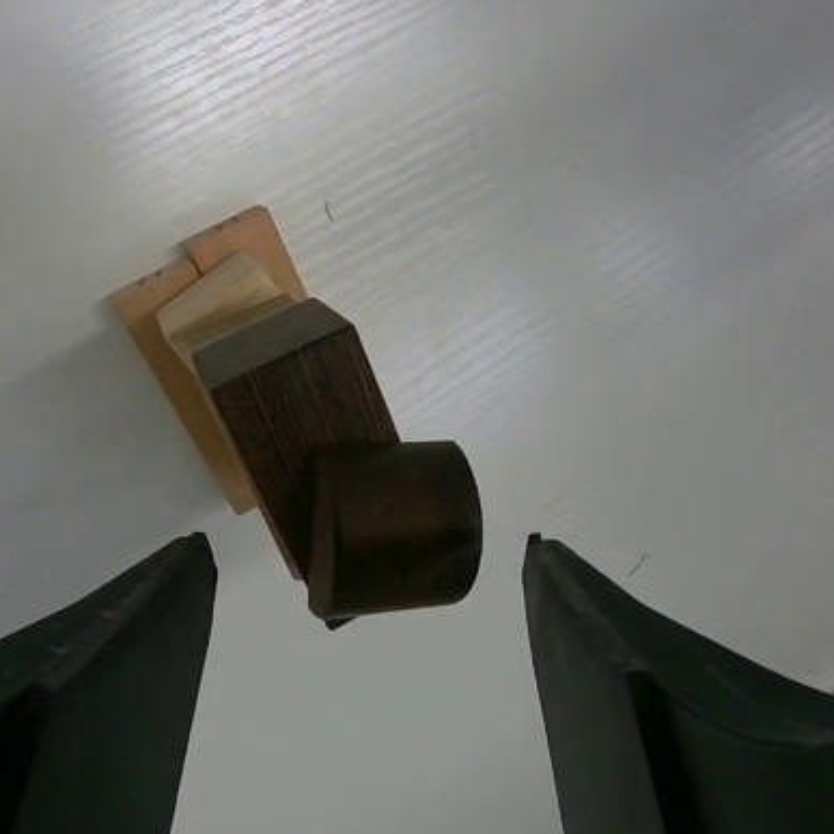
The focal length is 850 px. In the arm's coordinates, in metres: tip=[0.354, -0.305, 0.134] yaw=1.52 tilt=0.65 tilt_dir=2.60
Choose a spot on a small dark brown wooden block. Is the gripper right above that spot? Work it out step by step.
Small dark brown wooden block: at (292, 386)
Where the gripper would land: (354, 539)
Error right in the picture: about -0.007 m
Error up in the picture: about 0.026 m
Picture right, in the arm's axes = (cos(yaw), sin(yaw)) = (cos(1.52), sin(1.52)) = (0.051, 0.999)
Picture up, in the arm's axes = (-sin(yaw), cos(yaw)) = (-0.999, 0.051)
Move = error right * picture right + error up * picture up = -0.007 * (0.051, 0.999) + 0.026 * (-0.999, 0.051) = (-0.026, -0.006) m
Goal = tip + move = (0.354, -0.305) + (-0.026, -0.006) = (0.328, -0.311) m
Distance to move = sqrt((-0.026)^2 + (-0.006)^2) = 0.027 m
Lined up (within 0.02 m)? 0.027 >= 0.02, so no
